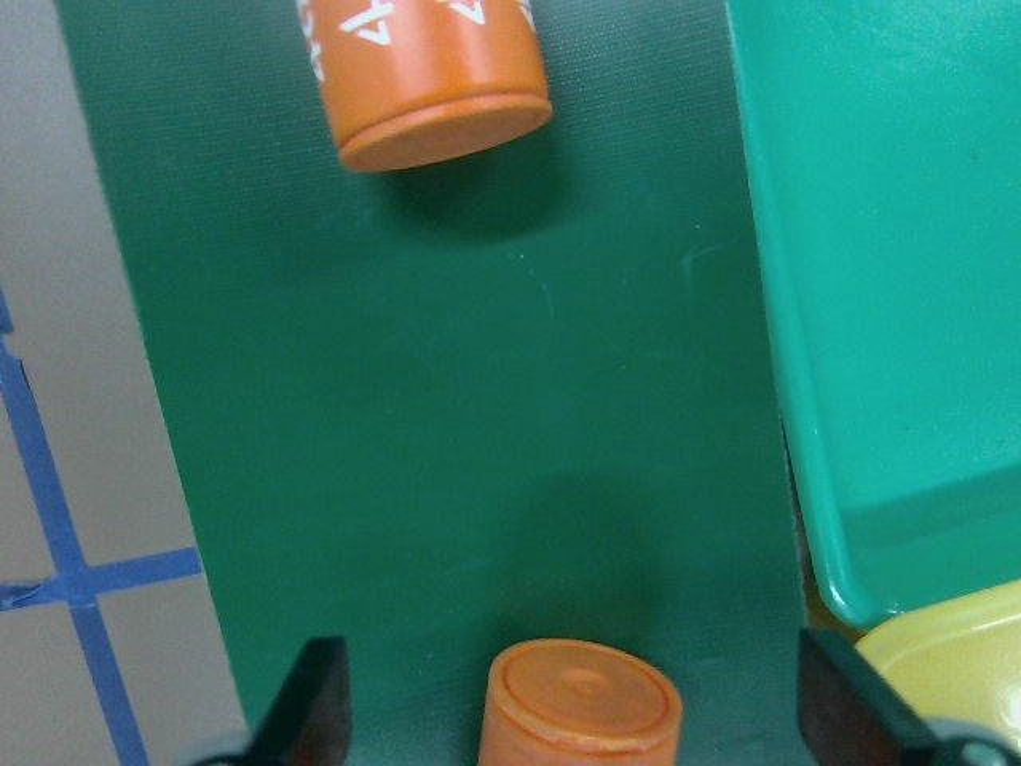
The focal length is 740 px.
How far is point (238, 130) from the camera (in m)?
0.17
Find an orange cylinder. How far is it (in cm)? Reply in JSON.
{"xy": [426, 80], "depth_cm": 13.4}
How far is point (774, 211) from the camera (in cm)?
24.1
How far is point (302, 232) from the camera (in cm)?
17.1
